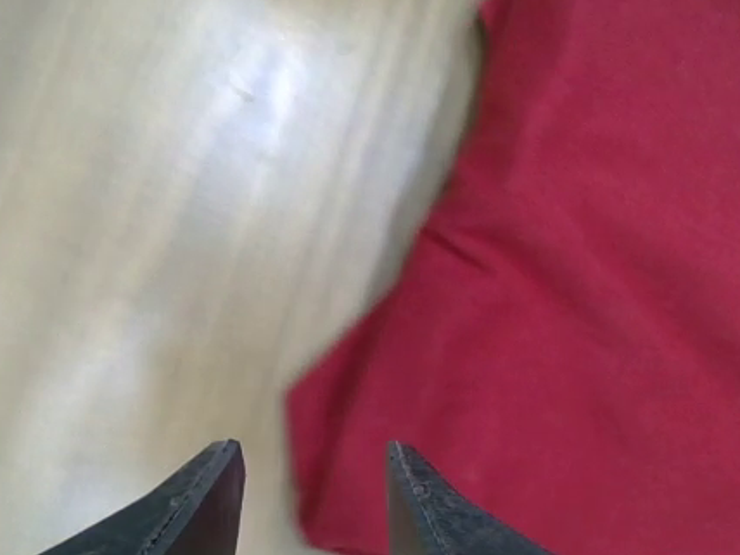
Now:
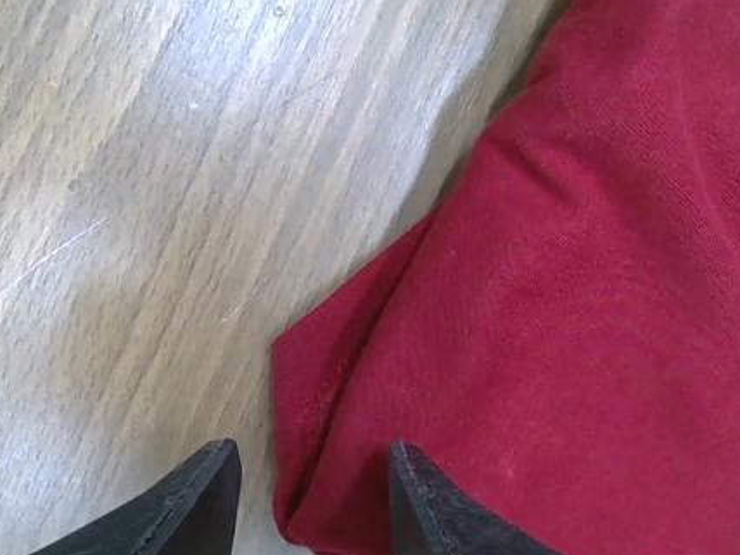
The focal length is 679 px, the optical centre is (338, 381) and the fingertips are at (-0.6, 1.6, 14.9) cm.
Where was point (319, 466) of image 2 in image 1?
[324, 487]
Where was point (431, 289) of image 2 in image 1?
[395, 343]
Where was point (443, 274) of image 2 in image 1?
[403, 331]
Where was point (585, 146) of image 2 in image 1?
[491, 232]
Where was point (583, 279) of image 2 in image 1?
[509, 325]
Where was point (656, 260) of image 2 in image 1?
[563, 305]
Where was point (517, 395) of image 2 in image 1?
[472, 416]
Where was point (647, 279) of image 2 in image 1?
[559, 319]
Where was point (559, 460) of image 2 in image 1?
[513, 467]
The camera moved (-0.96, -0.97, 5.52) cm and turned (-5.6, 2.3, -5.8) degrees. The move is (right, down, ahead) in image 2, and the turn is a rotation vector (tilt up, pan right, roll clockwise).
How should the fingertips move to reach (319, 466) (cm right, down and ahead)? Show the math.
Same point in image 1: (324, 487)
Lens distortion: small
With the camera's turn undone = (324, 487) rotated by (5.6, -2.3, 5.8) degrees = (290, 417)
Disparity in y = 417 - 466 = -49 px
Pixels from centre = 417 - 381 = 36 px
Depth = (focal length * move down - pixels from centre * move ahead) / disparity = (679 * (-0.97) - 36 * 5.52) / (-49) = (-658.63 - 198.72) / (-49) = -857.35 / (-49) = 17.5 cm
Right of the camera = (x - centre x) * depth / focal length = (319 - 338) * 17.5 / 679 = -0.5 cm
Down from the camera = (y - centre y) * depth / focal length = (466 - 381) * 17.5 / 679 = 2.2 cm
From the fingertips = (right, down, depth) - fingertips = (-0.5, 2.2, 17.5) - (-0.6, 1.6, 14.9) = (0.1, 0.6, 2.6) cm
Between the fingers? no
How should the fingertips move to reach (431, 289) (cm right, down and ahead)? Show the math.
Same point in image 1: (395, 343)
Lens distortion: small
With the camera's turn undone = (395, 343) rotated by (5.6, -2.3, 5.8) degrees = (375, 281)
Disparity in x = 375 - 431 = -56 px
Pixels from centre = 375 - 338 = 37 px
Depth = (focal length * move right - pixels from centre * move ahead) / disparity = (679 * (-0.96) - 37 * 5.52) / (-56) = (-651.84 - 204.24) / (-56) = -856.08 / (-56) = 15.3 cm
Right of the camera = (x - centre x) * depth / focal length = (431 - 338) * 15.3 / 679 = 2.1 cm
Down from the camera = (y - centre y) * depth / focal length = (289 - 381) * 15.3 / 679 = -2.1 cm
From the fingertips = (right, down, depth) - fingertips = (2.1, -2.1, 15.3) - (-0.6, 1.6, 14.9) = (2.7, -3.7, 0.4) cm
Between the fingers? no
